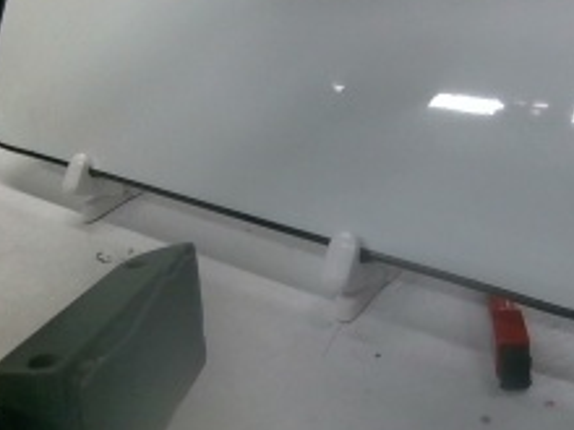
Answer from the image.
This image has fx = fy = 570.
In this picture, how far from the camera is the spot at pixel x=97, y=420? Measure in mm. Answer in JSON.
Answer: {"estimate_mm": 69}
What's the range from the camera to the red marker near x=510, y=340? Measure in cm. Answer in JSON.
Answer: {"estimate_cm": 17.4}
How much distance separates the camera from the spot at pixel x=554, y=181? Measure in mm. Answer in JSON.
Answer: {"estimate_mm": 172}
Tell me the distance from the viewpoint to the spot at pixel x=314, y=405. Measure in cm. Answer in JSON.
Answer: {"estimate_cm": 19.4}
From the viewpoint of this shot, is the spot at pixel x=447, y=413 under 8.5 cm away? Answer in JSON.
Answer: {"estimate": false}
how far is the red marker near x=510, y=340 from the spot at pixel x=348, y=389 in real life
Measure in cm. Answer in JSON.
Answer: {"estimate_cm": 5.8}
